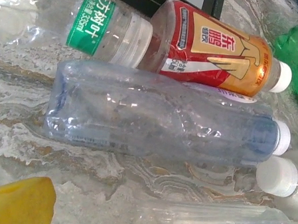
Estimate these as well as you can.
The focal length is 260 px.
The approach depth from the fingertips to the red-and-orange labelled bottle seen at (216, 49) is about 11.0 cm.
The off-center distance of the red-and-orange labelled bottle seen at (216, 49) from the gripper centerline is 2.3 cm to the right.
